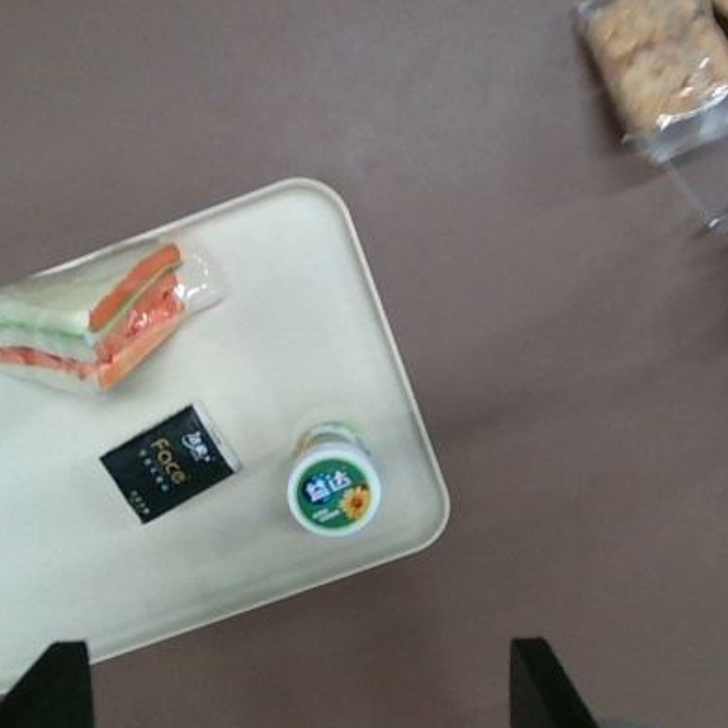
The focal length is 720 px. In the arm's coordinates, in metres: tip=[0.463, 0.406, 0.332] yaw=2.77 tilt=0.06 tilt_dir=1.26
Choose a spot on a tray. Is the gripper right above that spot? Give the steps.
Tray: pixel (30, 567)
Where the gripper would land: (337, 386)
Offset right in the image: about -0.223 m
Offset up in the image: about -0.125 m
Image right, in the arm's axes = (cos(yaw), sin(yaw)) = (cos(2.77), sin(2.77)) = (-0.932, 0.363)
Image up, in the arm's axes = (-sin(yaw), cos(yaw)) = (-0.363, -0.932)
Move = offset right * image right + offset up * image up = -0.223 * (-0.932, 0.363) + (-0.125) * (-0.363, -0.932) = (0.253, 0.036) m
Goal = tip + move = (0.463, 0.406) + (0.253, 0.036) = (0.716, 0.442) m
Distance to move = sqrt(0.253^2 + 0.036^2) = 0.256 m
Lined up (within 0.02 m)? 0.256 >= 0.02, so no
